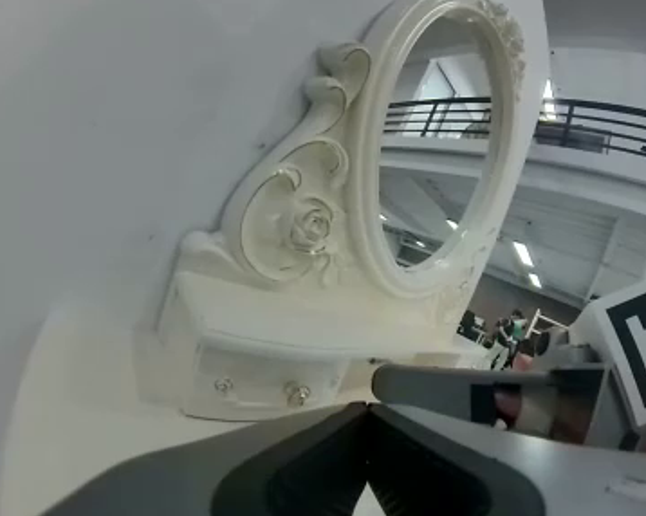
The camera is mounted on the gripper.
depth of point (273, 363)
Measure in centimeters. -> 22cm
What depth does the camera see the small drawer at (centimeters)? -> 22cm
